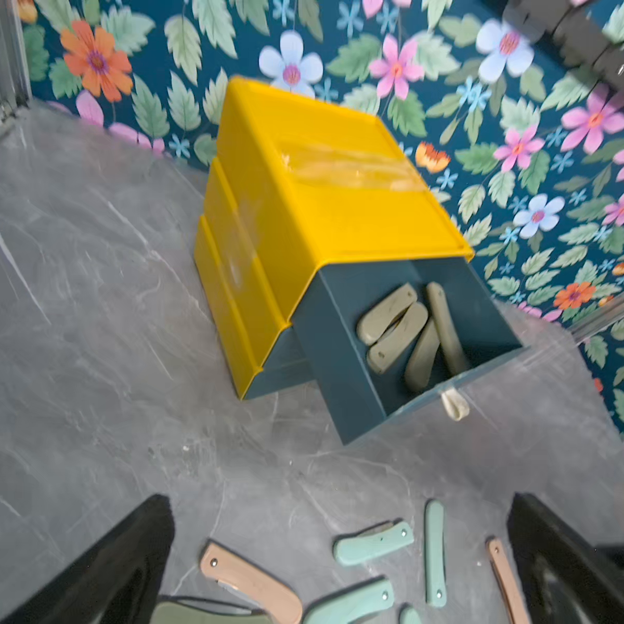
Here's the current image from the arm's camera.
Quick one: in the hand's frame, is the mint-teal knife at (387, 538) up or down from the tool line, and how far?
down 281 millimeters
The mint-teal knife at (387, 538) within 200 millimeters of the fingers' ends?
no
